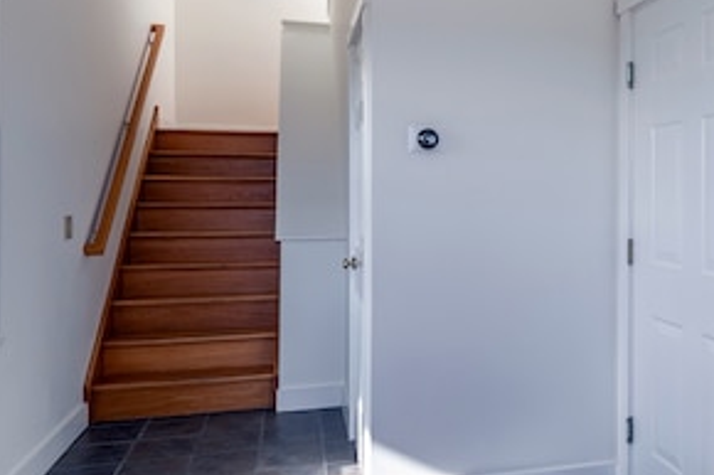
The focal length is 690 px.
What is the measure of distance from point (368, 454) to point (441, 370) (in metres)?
0.41

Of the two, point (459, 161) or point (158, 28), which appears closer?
point (459, 161)

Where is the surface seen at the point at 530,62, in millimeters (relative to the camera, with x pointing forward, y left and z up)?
(2568, -686, 686)

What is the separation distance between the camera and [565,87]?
259 centimetres

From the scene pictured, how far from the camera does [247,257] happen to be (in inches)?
197

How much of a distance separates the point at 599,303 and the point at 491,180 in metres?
0.68

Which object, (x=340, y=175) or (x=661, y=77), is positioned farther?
(x=340, y=175)

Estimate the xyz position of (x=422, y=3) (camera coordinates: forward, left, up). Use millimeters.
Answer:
(2526, -256, 879)

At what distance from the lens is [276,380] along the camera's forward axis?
13.8ft

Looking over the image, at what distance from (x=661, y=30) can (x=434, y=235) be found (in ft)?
3.70

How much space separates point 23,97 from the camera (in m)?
3.14

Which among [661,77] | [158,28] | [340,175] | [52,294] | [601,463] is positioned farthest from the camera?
[158,28]

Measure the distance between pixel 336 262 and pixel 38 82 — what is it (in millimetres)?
1728

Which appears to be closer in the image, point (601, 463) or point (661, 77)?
point (661, 77)

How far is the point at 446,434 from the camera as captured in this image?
266 cm

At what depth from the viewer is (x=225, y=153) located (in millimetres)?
5962

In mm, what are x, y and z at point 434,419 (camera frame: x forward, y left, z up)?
(2657, -317, -690)

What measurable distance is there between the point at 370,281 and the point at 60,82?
1.98 metres

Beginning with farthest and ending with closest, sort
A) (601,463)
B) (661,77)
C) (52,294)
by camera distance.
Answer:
(52,294) > (601,463) > (661,77)

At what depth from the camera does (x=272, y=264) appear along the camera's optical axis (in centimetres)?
487

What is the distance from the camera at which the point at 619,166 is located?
101 inches

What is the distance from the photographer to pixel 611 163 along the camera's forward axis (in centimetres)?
261

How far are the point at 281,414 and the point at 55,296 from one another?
130 centimetres
